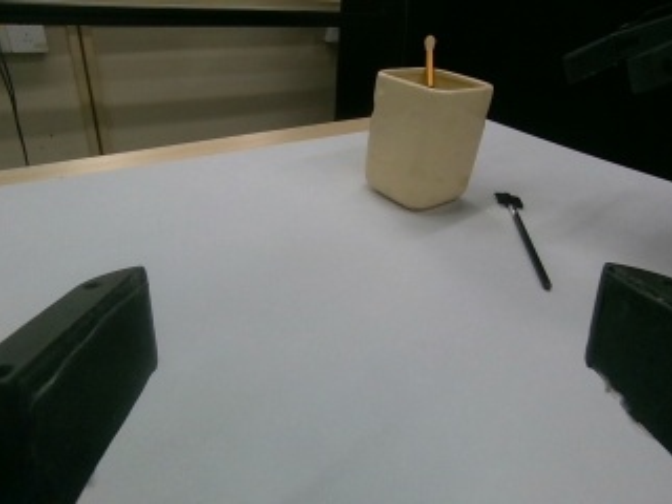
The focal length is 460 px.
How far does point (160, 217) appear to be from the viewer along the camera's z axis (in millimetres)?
371

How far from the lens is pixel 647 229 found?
1.441 feet

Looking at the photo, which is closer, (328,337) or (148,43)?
(328,337)

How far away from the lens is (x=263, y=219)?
38.3 centimetres

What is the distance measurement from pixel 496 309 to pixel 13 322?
29.8 centimetres

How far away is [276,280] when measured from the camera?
12.32 inches

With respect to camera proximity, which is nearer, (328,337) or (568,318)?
(328,337)

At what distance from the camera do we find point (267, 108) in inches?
69.31

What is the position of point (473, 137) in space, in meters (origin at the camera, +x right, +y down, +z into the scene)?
(0.122, -0.102, 0.407)

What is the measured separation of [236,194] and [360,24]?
3.776ft

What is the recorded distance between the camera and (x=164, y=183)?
0.423 meters

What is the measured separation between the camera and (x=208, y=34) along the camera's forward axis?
1.486 meters

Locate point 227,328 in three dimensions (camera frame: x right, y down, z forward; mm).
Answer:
(-64, 45, 268)

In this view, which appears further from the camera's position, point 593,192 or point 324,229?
point 593,192

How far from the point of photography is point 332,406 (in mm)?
228

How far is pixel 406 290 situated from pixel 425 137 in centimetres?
14.1

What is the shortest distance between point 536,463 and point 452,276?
0.494ft

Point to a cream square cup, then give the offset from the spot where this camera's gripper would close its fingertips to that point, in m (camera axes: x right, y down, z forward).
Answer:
[427,137], offset (0.069, -0.103, 0.269)

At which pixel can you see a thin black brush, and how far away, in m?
(523,236), 0.397 m
